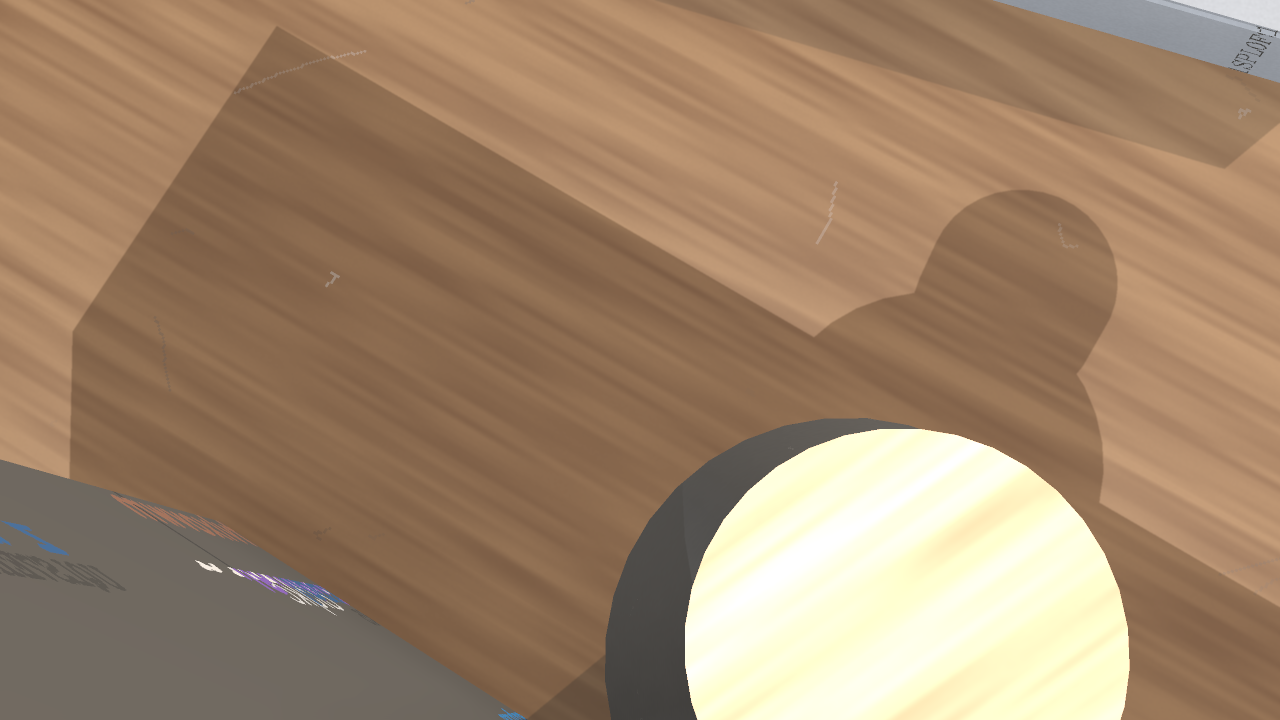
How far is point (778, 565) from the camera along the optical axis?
0.12 m

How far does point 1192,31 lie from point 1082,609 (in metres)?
0.26

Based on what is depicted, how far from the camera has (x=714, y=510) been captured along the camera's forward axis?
0.19 m

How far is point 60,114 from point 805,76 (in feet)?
0.54

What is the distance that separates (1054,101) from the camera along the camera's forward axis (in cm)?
36.0

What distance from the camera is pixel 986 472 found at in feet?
0.39

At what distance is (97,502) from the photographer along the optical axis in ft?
0.90

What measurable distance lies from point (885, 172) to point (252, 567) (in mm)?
153

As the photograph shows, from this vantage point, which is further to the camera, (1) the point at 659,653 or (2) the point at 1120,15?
(2) the point at 1120,15

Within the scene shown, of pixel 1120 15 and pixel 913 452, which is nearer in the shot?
pixel 913 452

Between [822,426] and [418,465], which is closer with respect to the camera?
[822,426]

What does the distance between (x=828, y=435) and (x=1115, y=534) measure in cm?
16.0

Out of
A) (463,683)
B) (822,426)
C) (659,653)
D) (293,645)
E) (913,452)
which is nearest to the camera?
(913,452)

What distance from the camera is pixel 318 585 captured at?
13.84 inches

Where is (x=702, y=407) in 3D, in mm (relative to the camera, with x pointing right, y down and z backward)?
(13, 10, -354)

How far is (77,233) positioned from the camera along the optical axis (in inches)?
14.65

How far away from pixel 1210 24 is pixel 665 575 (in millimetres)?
208

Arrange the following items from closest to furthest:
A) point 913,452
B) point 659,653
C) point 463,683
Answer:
point 913,452
point 659,653
point 463,683

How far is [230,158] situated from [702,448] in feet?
0.40

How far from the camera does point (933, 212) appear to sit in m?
0.36

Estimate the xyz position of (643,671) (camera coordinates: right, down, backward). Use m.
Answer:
(0.000, 0.035, -0.192)

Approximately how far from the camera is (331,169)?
370 mm

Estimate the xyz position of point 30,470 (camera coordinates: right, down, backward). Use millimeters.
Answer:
(-95, 17, -264)
